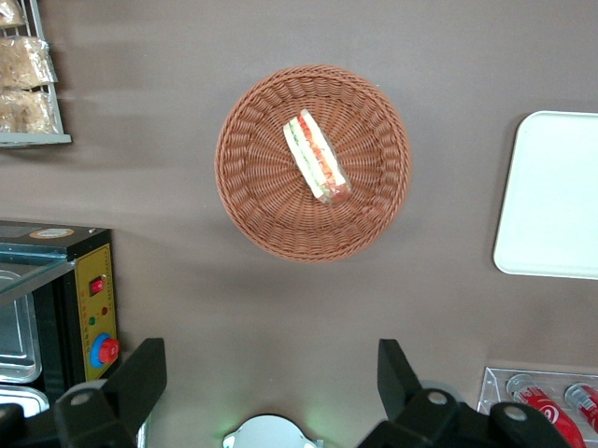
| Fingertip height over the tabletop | 0.460 m |
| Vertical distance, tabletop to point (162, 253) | 0.000 m |
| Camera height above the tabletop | 0.605 m |
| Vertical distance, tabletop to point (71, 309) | 0.119 m |
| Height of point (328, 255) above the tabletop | 0.055 m |
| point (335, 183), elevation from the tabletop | 0.129 m |
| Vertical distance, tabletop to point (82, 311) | 0.098 m |
